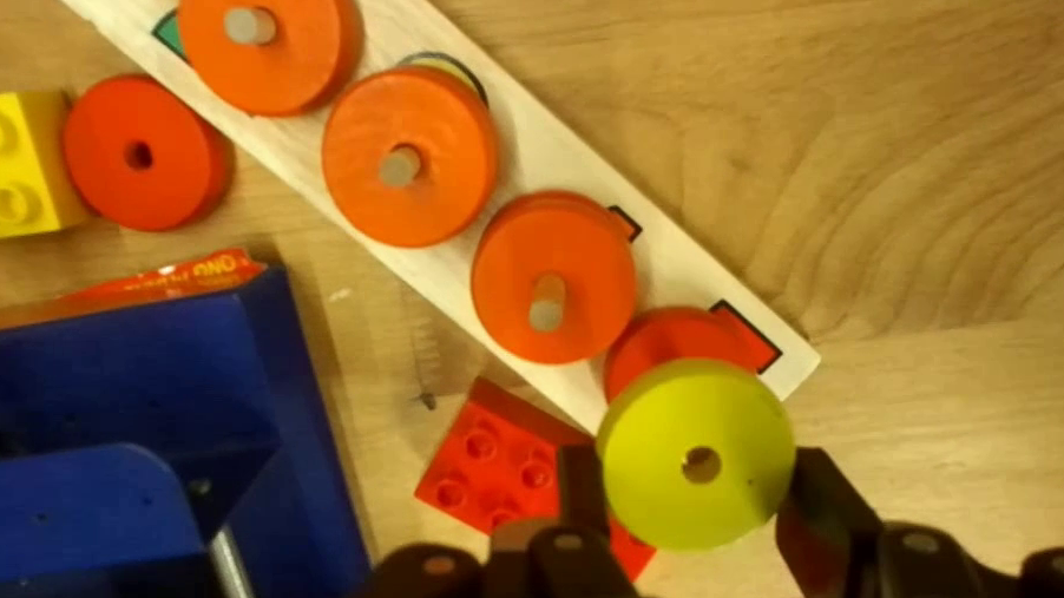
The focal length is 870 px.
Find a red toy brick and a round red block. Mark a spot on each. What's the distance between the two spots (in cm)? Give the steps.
Red toy brick: at (488, 460), depth: about 22.3 cm
Round red block: at (671, 336), depth: about 20.5 cm
Difference across the image: about 5.4 cm
Depth difference = 22.3 - 20.5 = 1.8 cm
Straight-line distance = sqrt(difference across the image^2 + depth difference^2) = sqrt(5.4^2 + 1.8^2) = 5.7 cm
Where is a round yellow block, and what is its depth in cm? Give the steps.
Position in the image: (677, 503)
Edges: (603, 470), (793, 438)
Apparent size = sqrt((793 - 603)^2 + (470 - 438)^2) = 193 px
Physical size: about 3.5 cm
Distance from the camera = focal length * physical size / apparent size = 870 * 3.5 / 193 = 15.8 cm
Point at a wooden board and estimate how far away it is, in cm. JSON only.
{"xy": [688, 277], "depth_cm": 21.3}
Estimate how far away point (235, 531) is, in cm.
19.7
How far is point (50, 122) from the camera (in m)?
0.207
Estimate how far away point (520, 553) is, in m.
0.131
